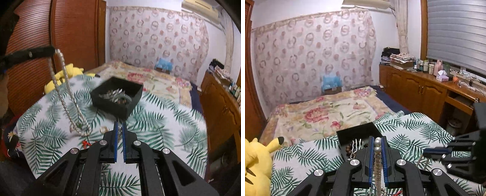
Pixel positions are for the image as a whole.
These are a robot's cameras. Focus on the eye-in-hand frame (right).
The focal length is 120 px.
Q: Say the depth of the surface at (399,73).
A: It's about 183.2 cm away.
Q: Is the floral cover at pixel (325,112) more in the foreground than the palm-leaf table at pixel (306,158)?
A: No
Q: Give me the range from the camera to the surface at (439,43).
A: 144.2 cm.
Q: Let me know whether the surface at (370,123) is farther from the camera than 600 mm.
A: No
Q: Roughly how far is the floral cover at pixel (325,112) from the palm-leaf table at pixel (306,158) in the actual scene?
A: Close to 84.8 cm.
